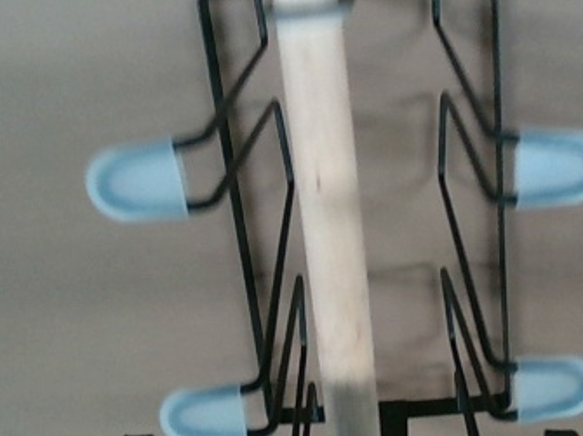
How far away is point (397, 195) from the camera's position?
33.0 cm

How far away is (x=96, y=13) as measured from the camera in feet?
1.051

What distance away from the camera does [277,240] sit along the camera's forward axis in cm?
34.8

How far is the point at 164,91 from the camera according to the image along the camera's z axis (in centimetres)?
32.9

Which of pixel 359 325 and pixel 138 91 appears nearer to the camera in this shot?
pixel 359 325

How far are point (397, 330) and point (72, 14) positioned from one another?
221mm

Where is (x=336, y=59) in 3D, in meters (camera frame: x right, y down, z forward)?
(0.011, -0.037, 0.156)

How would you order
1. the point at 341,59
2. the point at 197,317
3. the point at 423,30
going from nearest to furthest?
the point at 341,59, the point at 423,30, the point at 197,317

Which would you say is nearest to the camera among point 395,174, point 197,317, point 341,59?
point 341,59

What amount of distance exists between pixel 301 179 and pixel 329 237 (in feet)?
0.050

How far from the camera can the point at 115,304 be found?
375 millimetres

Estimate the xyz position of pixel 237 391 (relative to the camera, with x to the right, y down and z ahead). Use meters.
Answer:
(-0.016, 0.052, 0.211)

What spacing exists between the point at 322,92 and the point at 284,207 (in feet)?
0.614

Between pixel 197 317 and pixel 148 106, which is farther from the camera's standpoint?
pixel 197 317

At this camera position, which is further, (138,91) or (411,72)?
(138,91)

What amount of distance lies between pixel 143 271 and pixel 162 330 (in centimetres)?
3.5

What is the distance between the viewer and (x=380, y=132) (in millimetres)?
320

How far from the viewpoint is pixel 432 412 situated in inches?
14.62

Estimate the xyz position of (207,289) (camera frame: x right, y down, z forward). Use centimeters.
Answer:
(-4.2, 3.7, 36.4)

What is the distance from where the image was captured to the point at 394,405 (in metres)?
0.374

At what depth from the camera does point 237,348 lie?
374mm

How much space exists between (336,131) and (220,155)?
0.184m

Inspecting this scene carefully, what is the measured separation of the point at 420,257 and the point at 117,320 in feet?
0.540
